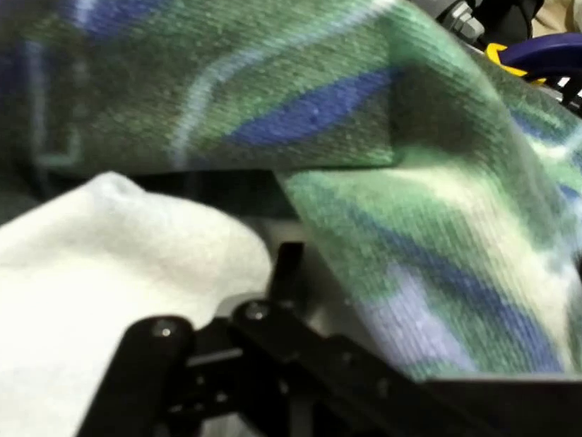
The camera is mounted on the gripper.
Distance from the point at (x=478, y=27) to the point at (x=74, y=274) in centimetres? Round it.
Roughly 35 centimeters.
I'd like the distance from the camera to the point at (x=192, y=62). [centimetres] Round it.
Roughly 13 centimeters.
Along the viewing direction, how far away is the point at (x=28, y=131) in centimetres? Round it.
Roughly 15 centimeters.
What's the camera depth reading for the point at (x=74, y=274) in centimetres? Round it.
Roughly 13 centimeters.
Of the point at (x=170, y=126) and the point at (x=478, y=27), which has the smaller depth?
The point at (x=170, y=126).
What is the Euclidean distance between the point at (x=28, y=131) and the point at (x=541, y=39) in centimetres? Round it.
Roughly 29 centimeters.
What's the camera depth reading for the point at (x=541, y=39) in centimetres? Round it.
Roughly 30 centimeters.
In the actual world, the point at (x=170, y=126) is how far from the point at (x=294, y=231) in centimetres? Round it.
Roughly 4 centimeters.
